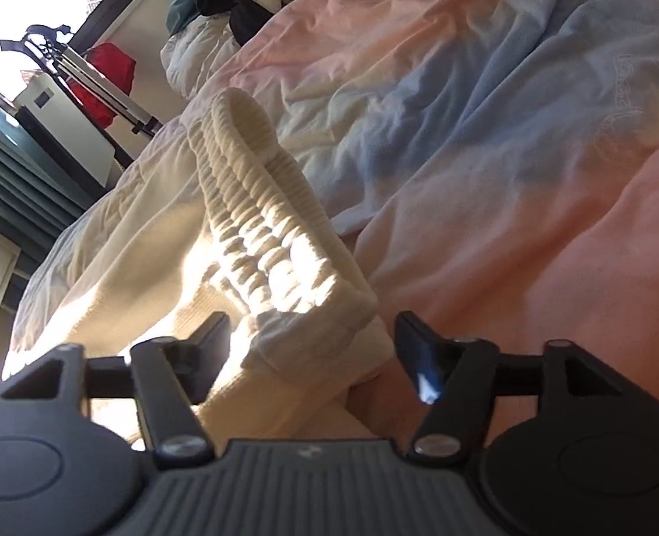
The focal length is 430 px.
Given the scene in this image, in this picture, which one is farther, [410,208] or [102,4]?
[102,4]

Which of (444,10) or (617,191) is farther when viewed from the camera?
(444,10)

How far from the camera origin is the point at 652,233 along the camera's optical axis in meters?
0.156

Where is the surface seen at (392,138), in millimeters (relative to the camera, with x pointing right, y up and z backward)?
(47, 94, -307)

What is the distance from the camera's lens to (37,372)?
0.241ft

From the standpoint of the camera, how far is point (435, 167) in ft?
0.876

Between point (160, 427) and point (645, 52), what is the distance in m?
0.321

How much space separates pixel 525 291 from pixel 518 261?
0.64 inches

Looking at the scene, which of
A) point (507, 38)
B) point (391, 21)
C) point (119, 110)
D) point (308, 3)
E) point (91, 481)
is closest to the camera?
point (91, 481)

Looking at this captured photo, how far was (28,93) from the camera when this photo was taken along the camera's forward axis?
0.858m

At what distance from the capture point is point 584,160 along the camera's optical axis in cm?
20.0

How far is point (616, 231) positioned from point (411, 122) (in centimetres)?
17.8

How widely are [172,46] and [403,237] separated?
4.215 ft

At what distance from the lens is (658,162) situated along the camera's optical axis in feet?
0.567

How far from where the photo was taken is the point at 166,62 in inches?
47.58

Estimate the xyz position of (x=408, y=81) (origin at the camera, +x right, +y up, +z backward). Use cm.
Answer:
(6.6, 15.1, -32.8)

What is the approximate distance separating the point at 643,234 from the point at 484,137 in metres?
0.126

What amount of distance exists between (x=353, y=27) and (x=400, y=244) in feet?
1.010

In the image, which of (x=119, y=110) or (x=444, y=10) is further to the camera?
(x=119, y=110)

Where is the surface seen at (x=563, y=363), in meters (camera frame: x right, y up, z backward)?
(0.048, -0.021, -0.080)

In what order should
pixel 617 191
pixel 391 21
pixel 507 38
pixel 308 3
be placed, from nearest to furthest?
1. pixel 617 191
2. pixel 507 38
3. pixel 391 21
4. pixel 308 3

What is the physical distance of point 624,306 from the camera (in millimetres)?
152

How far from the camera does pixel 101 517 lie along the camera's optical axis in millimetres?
43
